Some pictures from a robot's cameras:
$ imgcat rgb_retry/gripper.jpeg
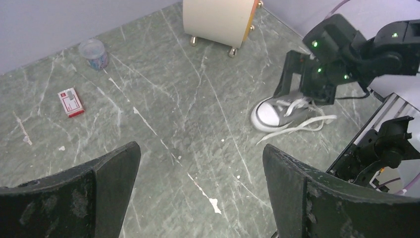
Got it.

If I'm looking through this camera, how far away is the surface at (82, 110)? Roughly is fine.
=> approximately 20 inches
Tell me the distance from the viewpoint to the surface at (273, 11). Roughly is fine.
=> approximately 33 inches
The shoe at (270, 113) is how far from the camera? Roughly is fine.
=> approximately 21 inches
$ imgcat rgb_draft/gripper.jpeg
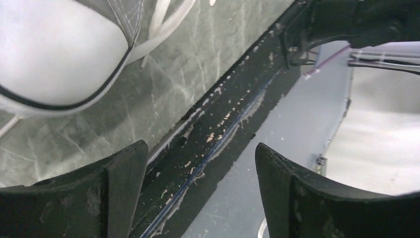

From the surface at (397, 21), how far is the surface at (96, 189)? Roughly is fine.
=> approximately 14 inches
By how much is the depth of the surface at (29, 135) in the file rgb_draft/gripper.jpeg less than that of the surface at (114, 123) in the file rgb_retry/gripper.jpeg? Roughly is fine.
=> 15 inches
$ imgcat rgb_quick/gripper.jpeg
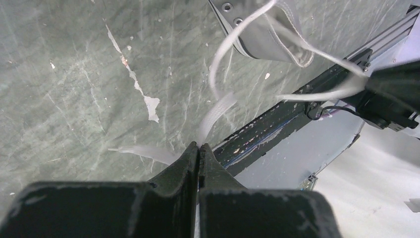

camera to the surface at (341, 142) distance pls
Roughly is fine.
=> approximately 31 inches
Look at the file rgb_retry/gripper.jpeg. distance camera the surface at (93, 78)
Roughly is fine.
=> approximately 22 inches
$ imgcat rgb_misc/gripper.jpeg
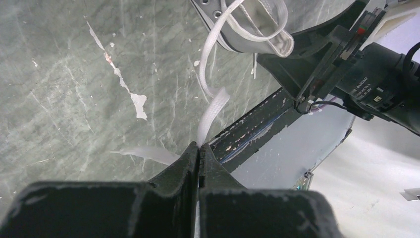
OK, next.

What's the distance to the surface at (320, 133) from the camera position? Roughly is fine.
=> approximately 26 inches
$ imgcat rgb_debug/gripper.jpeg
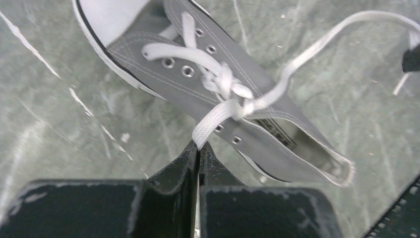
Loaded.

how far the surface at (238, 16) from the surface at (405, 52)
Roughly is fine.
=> approximately 6 inches
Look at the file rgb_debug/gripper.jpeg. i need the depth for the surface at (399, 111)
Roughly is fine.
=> approximately 10 inches
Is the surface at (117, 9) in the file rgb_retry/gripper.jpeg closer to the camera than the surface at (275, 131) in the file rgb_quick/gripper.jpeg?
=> no
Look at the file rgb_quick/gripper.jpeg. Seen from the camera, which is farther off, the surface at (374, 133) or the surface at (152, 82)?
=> the surface at (374, 133)
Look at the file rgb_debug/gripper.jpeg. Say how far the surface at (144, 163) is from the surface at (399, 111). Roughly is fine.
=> approximately 12 inches
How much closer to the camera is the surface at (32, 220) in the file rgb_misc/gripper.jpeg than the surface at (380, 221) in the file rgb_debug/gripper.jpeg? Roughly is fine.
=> 8 inches
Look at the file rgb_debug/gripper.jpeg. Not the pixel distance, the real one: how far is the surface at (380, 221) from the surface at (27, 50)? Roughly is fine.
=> approximately 16 inches
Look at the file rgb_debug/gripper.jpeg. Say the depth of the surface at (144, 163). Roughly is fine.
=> approximately 8 inches
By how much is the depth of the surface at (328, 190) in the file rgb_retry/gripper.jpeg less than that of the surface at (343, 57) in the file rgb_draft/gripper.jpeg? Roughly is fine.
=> 20 inches
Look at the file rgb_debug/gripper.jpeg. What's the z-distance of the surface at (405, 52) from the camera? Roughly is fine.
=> approximately 6 inches
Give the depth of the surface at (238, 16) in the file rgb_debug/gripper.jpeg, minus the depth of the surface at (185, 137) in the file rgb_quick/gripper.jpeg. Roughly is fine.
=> -3 inches
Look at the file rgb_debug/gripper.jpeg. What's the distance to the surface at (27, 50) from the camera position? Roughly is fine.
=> approximately 7 inches
